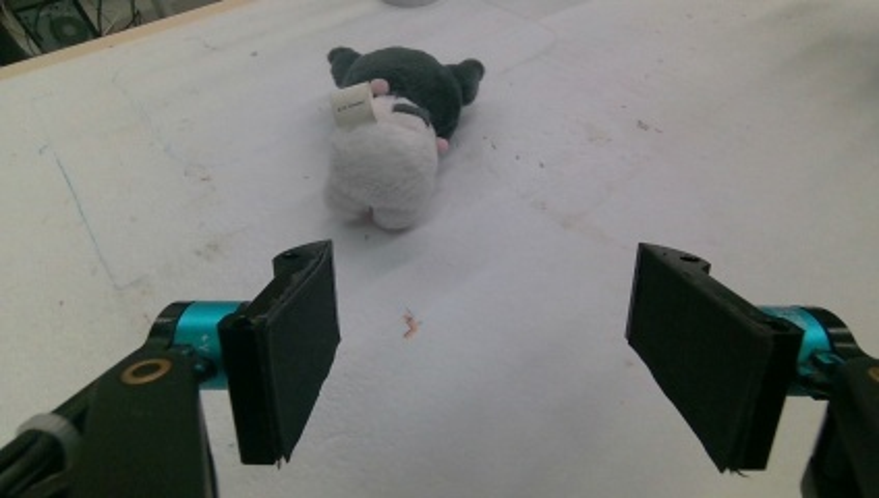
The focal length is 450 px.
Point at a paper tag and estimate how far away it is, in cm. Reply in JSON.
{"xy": [353, 98], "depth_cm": 18.5}
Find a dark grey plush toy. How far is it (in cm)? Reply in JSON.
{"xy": [440, 88], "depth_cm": 22.2}
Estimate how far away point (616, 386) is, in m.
0.167
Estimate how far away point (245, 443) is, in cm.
7.2
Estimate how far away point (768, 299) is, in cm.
18.8
